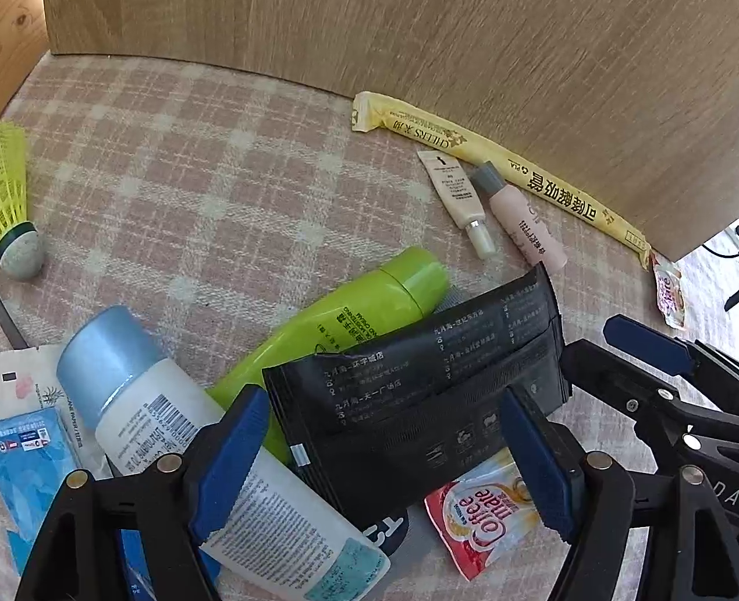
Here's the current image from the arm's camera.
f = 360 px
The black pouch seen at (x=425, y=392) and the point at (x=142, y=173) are 0.171 m apart.
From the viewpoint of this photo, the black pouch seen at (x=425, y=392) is 0.132 m away.
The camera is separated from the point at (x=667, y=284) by 0.232 m.
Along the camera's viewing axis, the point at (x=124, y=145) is 0.147 m out.
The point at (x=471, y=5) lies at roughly 0.123 m from the camera.
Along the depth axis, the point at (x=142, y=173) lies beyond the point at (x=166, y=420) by 0.052 m.
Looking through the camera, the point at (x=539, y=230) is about 0.176 m away.
